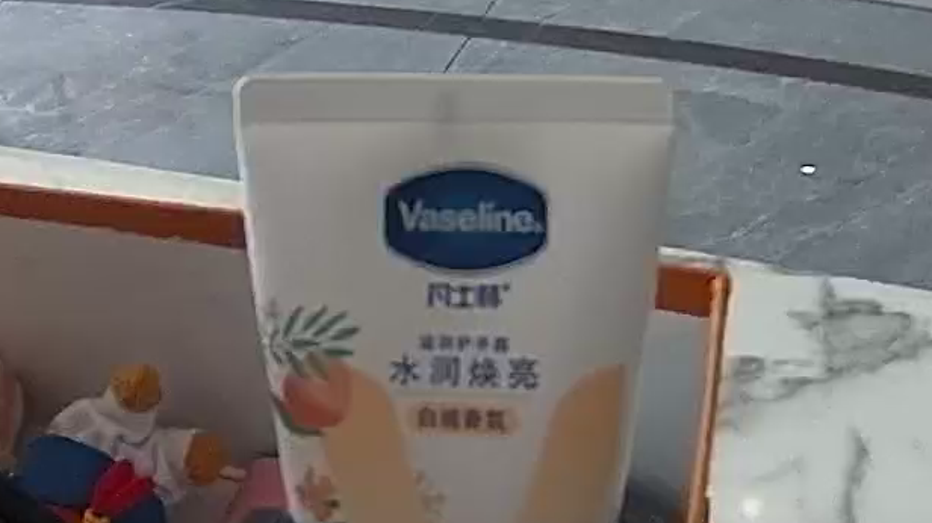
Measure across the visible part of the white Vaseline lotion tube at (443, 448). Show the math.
Physical size ≈ 3.7 cm
Edge pixels: (280, 448), (630, 448)
Size in pixels = 630 - 280 = 350 px
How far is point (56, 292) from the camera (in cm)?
34.1
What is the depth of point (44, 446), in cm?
32.3
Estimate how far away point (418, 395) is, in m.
0.113
